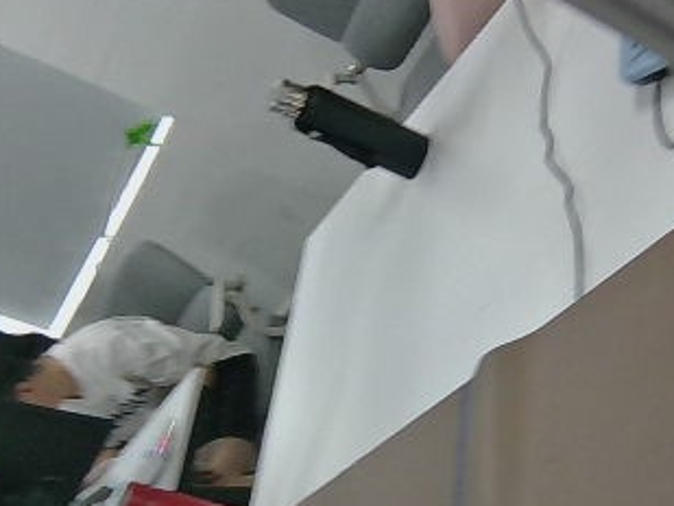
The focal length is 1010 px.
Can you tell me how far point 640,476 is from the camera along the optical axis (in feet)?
1.884

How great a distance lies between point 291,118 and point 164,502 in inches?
21.27

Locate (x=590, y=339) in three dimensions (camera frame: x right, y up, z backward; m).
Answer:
(0.174, -0.059, -0.680)

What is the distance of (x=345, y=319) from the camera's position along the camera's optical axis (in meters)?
1.494

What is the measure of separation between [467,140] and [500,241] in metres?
0.241

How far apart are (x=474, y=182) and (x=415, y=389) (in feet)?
0.877

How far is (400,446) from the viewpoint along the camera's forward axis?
2.946 feet

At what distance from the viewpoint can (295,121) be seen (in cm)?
140.3

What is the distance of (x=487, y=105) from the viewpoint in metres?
1.295

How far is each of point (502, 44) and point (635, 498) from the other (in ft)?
2.824

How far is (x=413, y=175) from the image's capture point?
144.5 centimetres

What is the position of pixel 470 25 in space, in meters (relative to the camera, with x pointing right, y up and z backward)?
(0.191, 0.324, -1.458)

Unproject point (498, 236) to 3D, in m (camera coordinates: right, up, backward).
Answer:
(0.181, 0.019, -1.122)

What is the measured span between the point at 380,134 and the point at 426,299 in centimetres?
28.7

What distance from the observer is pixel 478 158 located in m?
1.253

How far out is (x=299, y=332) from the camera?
1677mm

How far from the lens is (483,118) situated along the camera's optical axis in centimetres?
129.5

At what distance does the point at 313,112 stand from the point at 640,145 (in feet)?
1.870
